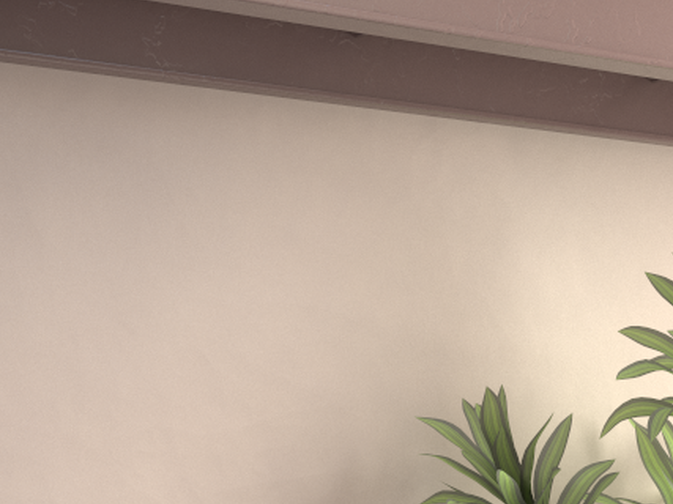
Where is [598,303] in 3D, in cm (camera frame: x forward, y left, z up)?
(398, -70, -13)

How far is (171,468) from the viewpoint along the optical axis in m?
3.43

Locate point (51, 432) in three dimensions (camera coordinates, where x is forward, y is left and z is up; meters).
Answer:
(3.32, 0.64, -0.40)

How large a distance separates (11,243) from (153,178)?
14.1 inches

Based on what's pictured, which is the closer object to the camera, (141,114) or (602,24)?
(602,24)

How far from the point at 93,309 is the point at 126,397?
0.67 feet

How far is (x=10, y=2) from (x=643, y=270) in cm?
174

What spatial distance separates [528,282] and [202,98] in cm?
96

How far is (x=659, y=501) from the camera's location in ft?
13.2

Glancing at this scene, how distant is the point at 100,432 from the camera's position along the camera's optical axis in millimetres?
3367

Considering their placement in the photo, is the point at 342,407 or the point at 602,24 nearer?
the point at 602,24

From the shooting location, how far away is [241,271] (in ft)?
11.7

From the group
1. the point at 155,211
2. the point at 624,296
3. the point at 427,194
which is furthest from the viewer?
the point at 624,296

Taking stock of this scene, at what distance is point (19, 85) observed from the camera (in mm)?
3372

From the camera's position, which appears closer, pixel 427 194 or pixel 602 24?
pixel 602 24

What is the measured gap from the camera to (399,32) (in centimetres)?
298

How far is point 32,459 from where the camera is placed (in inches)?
130

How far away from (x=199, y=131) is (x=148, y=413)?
2.11ft

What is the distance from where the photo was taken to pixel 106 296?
341cm

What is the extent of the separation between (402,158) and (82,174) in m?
0.80

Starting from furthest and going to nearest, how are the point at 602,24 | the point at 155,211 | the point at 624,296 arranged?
the point at 624,296 → the point at 155,211 → the point at 602,24

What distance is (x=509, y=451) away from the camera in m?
3.39

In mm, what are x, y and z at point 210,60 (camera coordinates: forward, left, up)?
(3547, 277, 402)
